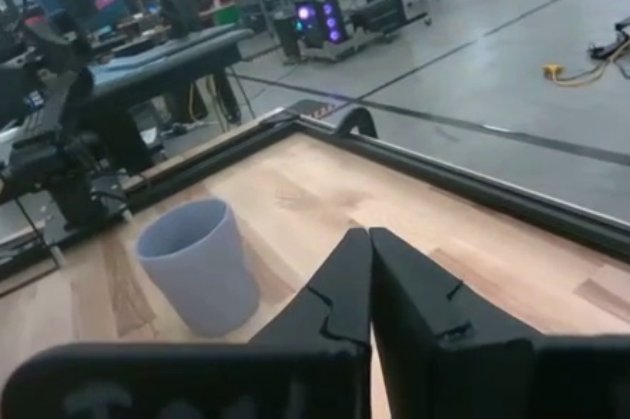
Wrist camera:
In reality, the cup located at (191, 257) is 74 millimetres wide.
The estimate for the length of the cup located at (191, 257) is 123 millimetres.
